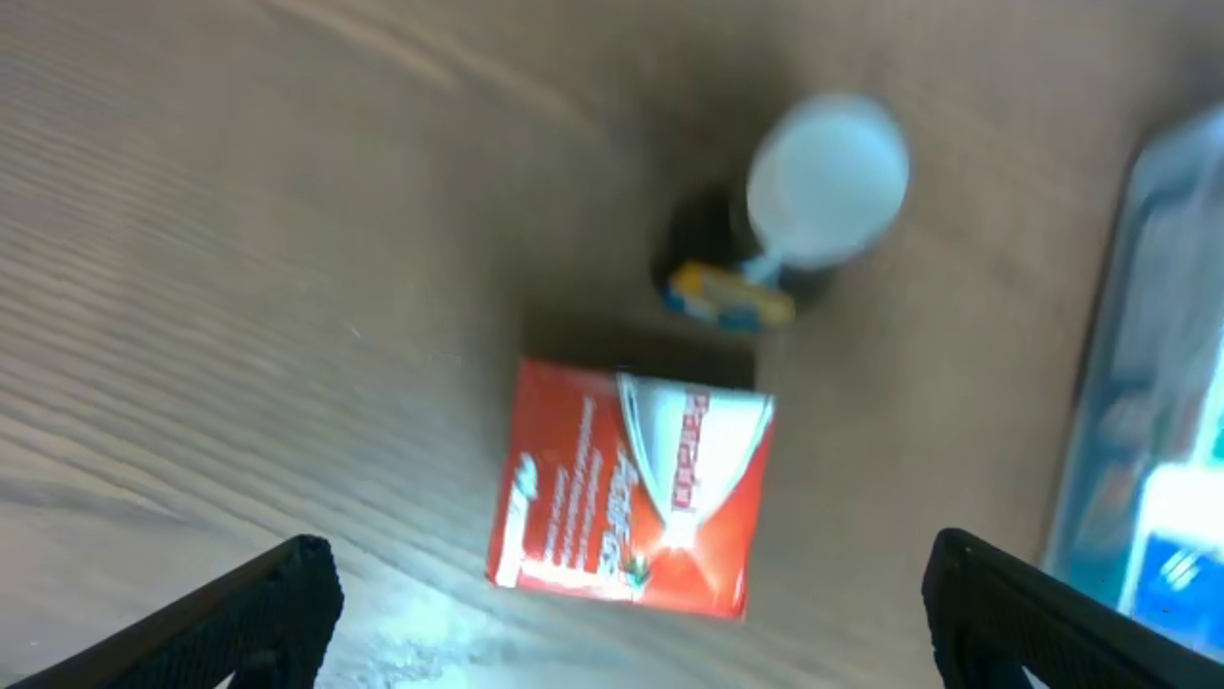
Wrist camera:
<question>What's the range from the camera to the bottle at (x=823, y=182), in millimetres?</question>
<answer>Looks like 130 millimetres.</answer>
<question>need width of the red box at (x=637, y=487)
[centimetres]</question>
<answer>Roughly 8.2 centimetres.</answer>
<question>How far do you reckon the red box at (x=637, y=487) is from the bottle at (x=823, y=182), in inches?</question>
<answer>About 4.3 inches.</answer>
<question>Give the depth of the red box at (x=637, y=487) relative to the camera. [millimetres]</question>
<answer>Its depth is about 195 millimetres.</answer>
